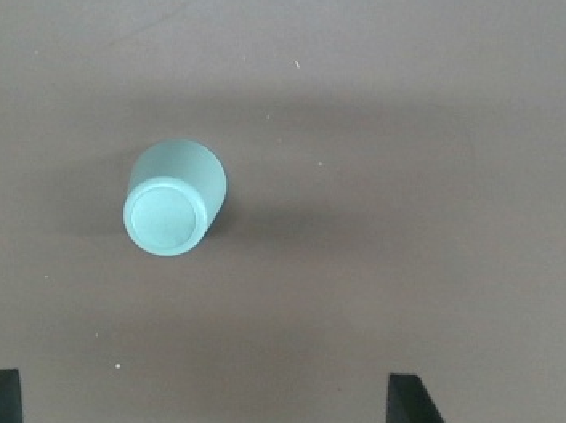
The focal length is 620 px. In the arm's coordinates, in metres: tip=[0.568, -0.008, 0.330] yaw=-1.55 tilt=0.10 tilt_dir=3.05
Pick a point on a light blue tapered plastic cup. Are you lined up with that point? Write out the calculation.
Light blue tapered plastic cup: at (178, 180)
Spot straight below the gripper: (239, 149)
Error right in the picture ≈ -0.038 m
Error up in the picture ≈ -0.005 m
Picture right, in the arm's axes = (cos(yaw), sin(yaw)) = (cos(-1.55), sin(-1.55)) = (0.021, -1.000)
Picture up, in the arm's axes = (-sin(yaw), cos(yaw)) = (1.000, 0.021)
Move = error right * picture right + error up * picture up = -0.038 * (0.021, -1.000) + (-0.005) * (1.000, 0.021) = (-0.006, 0.038) m
Goal = tip + move = (0.568, -0.008) + (-0.006, 0.038) = (0.562, 0.030) m
Distance to move = sqrt((-0.006)^2 + 0.038^2) = 0.038 m
Lined up (within 0.02 m)? 0.038 >= 0.02, so no
